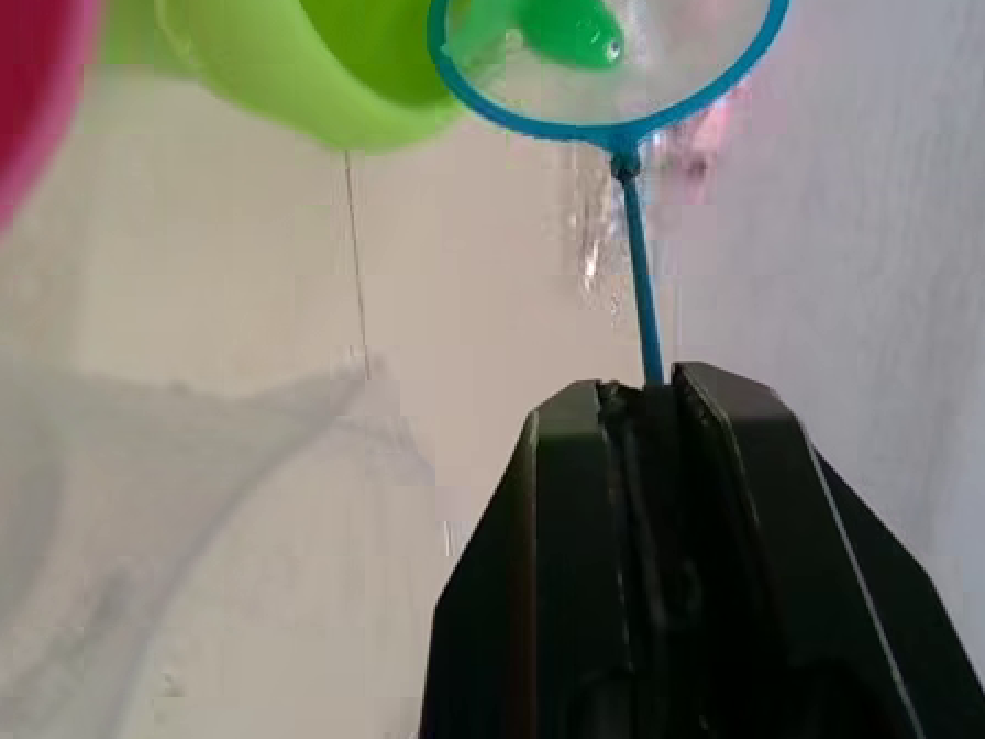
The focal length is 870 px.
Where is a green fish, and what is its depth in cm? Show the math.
Pixel: (572, 20)
Edges: (459, 11), (613, 17)
Size in pixels = √((613 − 459)² + (17 − 11)²) = 154 px
Physical size ≈ 3.2 cm
Depth = focal length × physical size ÷ size in pixels = 870 × 3.2 ÷ 154 = 18.1 cm
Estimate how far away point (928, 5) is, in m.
0.595
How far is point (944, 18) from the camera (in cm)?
59.5
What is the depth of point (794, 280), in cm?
69.8
